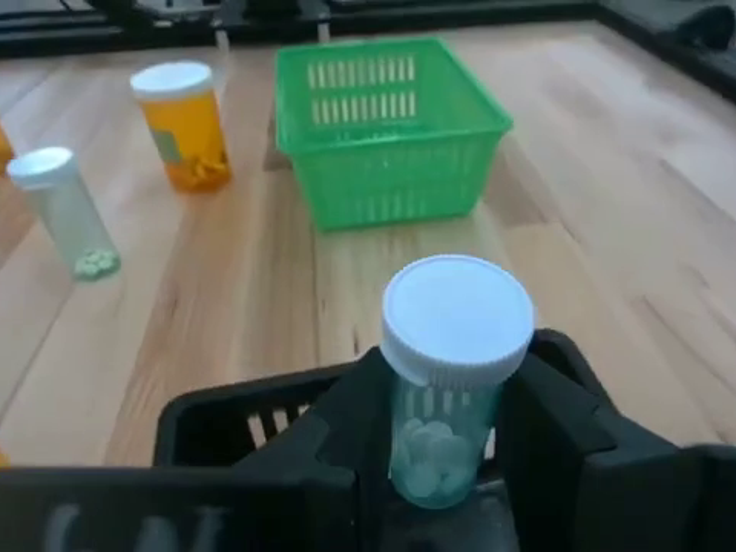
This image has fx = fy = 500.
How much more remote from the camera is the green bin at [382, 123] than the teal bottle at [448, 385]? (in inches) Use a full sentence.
The depth gap between the teal bottle at [448, 385] and the farther green bin at [382, 123] is 11 inches.
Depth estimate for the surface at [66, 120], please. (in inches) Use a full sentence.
The surface at [66, 120] is at a depth of 16 inches.
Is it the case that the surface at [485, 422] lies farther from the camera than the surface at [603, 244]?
no
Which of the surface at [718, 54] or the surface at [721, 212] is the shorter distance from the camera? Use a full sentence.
Checking the surface at [718, 54] against the surface at [721, 212], the one with less depth is the surface at [721, 212].
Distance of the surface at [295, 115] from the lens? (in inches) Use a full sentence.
The image puts the surface at [295, 115] at a depth of 13 inches.
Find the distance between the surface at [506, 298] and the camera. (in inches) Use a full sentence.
Along the camera's viewing axis, the surface at [506, 298] is 3 inches out.
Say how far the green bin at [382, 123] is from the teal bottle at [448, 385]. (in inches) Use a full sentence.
The estimated distance from the teal bottle at [448, 385] to the green bin at [382, 123] is 12 inches.
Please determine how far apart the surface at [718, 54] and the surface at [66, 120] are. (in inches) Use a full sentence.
The straight-line distance between the surface at [718, 54] and the surface at [66, 120] is 22 inches.
